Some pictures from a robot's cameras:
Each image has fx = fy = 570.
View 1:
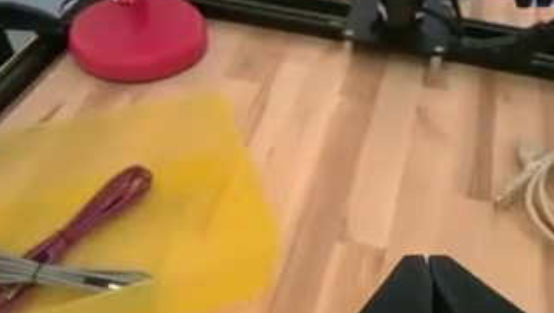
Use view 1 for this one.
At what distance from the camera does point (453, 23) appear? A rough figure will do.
It's roughly 66 cm from the lens.
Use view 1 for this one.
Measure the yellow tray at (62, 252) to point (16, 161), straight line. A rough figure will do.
Roughly 10 cm.
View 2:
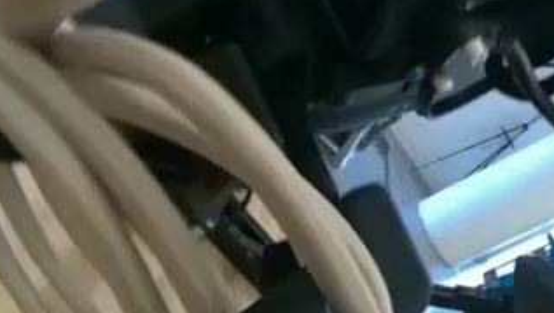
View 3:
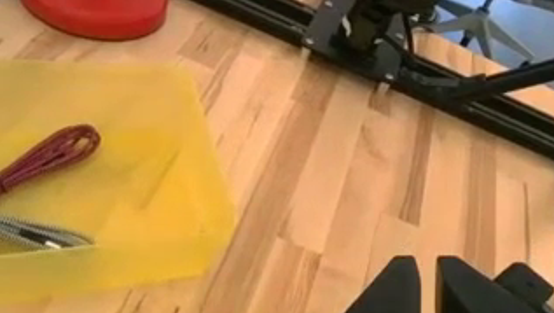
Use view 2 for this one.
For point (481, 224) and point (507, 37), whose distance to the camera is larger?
My answer is point (481, 224).
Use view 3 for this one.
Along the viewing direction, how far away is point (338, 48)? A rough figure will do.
I'd say 72 cm.
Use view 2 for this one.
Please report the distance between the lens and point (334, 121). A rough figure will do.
I'd estimate 19 cm.
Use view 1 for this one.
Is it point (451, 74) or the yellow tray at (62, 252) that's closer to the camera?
Going with the yellow tray at (62, 252).
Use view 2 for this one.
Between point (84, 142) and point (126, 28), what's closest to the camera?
Looks like point (84, 142).
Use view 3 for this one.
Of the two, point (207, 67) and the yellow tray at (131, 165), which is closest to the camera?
The yellow tray at (131, 165) is closer.
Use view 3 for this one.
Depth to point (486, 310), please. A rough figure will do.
8 cm or so.
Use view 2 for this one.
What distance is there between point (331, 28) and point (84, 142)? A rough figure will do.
Roughly 9 cm.
